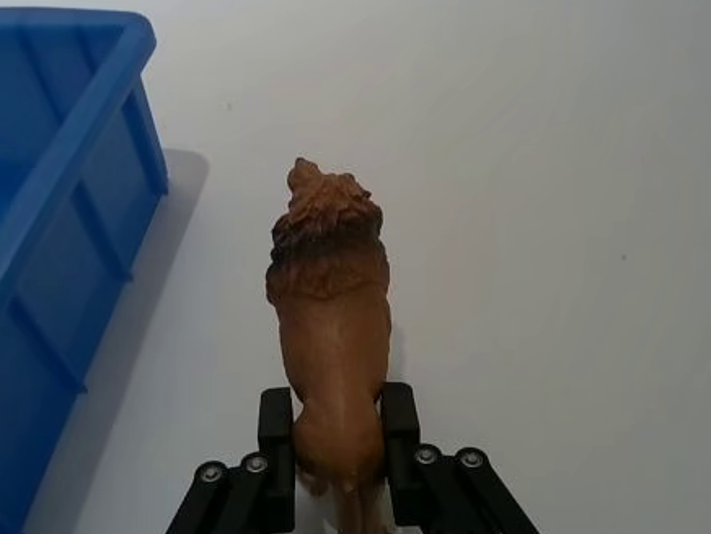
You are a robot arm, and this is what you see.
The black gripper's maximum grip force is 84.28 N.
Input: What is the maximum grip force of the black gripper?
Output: 84.28 N
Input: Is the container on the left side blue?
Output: Yes, it's blue.
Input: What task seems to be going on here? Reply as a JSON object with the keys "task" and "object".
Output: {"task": "picking up a toy animal, perhaps to put it in the bin", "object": "toy lion"}
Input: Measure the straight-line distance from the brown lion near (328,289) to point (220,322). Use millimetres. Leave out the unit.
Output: 77
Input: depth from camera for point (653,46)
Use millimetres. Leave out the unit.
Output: 330
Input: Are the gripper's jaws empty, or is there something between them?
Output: There is a toy lion's hind end between the jaws.
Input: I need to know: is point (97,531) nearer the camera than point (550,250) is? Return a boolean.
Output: true
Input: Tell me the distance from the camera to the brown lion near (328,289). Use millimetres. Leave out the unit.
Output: 164
